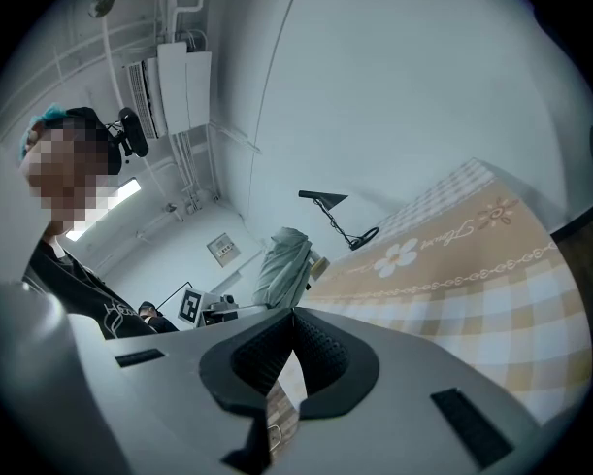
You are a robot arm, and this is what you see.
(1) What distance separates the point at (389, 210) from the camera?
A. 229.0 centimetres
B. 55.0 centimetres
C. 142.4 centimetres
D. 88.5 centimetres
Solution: D
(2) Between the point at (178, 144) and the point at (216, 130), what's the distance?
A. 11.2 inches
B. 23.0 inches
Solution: B
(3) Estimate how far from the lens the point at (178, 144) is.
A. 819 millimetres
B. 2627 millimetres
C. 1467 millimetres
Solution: C
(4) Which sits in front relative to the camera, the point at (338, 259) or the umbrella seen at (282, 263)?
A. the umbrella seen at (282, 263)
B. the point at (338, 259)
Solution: A
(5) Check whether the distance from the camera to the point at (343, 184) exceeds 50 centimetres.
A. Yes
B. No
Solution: A
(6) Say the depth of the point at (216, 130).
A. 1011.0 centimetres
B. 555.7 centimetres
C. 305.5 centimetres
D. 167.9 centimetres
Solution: D
